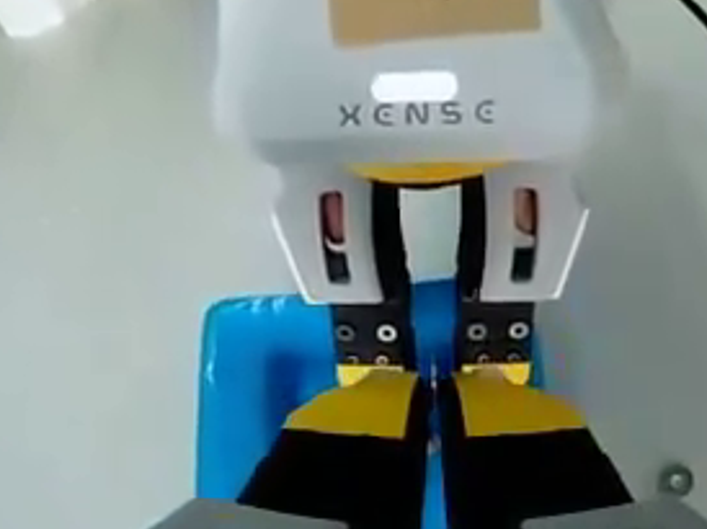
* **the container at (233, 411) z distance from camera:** 21 cm
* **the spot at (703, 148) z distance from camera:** 26 cm
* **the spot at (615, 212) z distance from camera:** 25 cm
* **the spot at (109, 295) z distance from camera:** 28 cm
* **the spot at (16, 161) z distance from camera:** 35 cm
